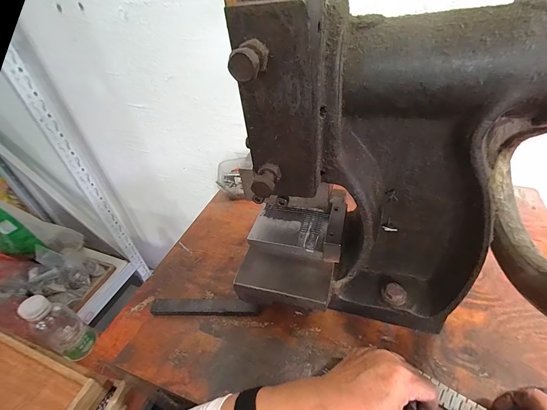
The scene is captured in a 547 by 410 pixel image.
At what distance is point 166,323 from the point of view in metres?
0.38

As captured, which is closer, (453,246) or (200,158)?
(453,246)

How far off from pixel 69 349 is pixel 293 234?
1.697 ft

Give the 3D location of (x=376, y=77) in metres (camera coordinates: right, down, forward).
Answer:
(0.075, -0.093, 0.199)

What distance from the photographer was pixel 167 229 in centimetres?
106.6

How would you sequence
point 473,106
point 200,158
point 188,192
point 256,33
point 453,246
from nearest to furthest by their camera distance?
1. point 256,33
2. point 473,106
3. point 453,246
4. point 200,158
5. point 188,192

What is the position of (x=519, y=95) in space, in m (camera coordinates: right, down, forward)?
(0.158, -0.070, 0.178)

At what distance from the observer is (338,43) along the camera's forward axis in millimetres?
192

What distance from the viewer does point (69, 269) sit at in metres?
0.99

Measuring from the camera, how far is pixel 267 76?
7.13 inches

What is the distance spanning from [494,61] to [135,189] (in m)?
1.02

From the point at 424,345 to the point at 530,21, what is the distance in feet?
1.05

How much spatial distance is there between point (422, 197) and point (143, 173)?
2.925 feet

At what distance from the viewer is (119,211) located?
99.8 centimetres

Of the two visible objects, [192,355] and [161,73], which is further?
[161,73]

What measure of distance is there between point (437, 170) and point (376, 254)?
135mm

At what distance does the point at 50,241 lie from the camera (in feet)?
3.34

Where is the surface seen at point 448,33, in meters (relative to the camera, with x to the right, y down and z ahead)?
(0.115, -0.112, 0.180)

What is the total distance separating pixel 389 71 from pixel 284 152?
93mm

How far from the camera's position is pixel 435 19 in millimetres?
188

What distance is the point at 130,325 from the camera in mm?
384

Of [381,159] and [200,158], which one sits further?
[200,158]

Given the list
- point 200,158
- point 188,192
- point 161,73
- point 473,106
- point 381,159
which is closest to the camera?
point 473,106
